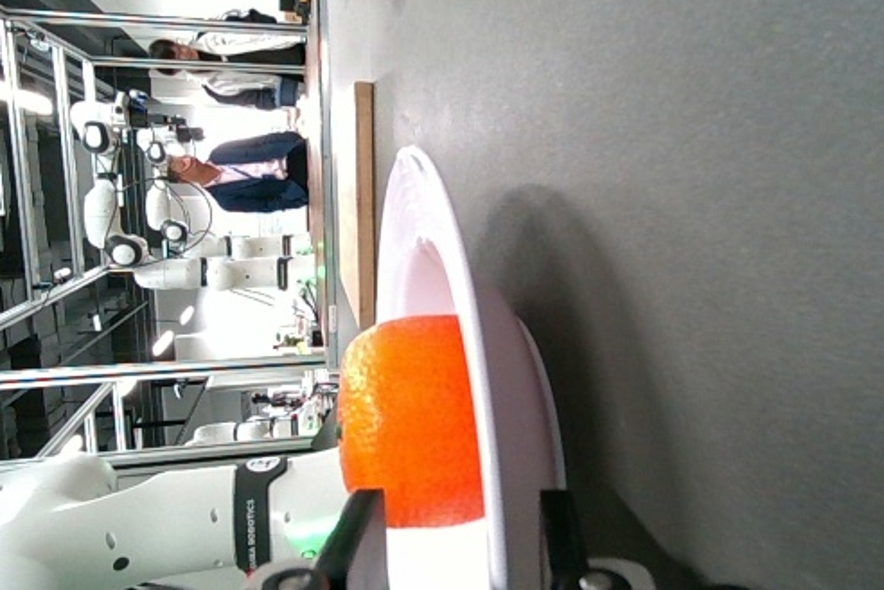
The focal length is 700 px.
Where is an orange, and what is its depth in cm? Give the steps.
Location: (403, 398)
Opposite edges: (395, 320), (416, 526)
Size in the image = √((416 − 395)² + (526 − 320)²) = 207 px
Actual size ≈ 5.9 cm
Depth = focal length × actual size / size in the image = 700 × 5.9 / 207 = 20.0 cm
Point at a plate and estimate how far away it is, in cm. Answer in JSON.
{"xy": [462, 580], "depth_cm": 25.3}
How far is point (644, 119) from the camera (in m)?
0.144
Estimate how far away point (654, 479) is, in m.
0.146
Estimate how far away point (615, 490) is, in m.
0.165
